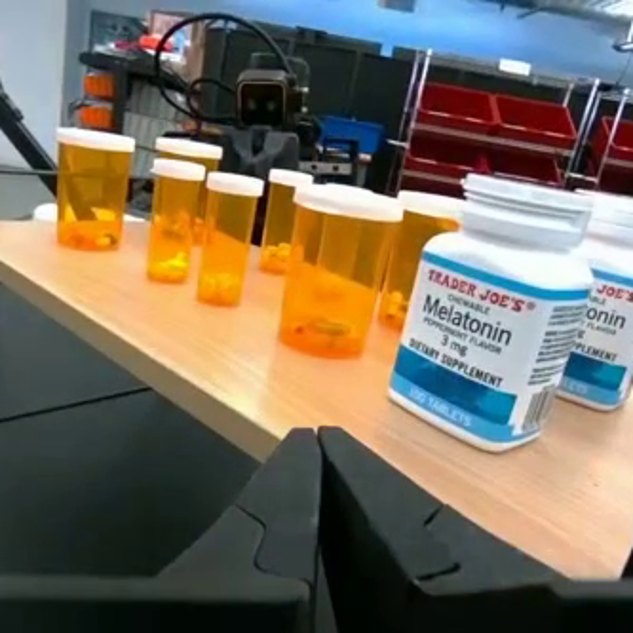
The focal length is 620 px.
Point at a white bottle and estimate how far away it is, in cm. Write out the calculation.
Position in the image: (489, 314)
Edges: (464, 439), (530, 185)
Size in pixels = sqrt((530 - 464)**2 + (439 - 185)**2) = 262 px
Actual size ~ 8.1 cm
Depth = focal length * actual size / size in pixels = 620 * 8.1 / 262 = 19.2 cm
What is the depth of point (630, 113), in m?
3.964
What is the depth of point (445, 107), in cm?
365.9
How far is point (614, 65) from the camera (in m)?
4.140
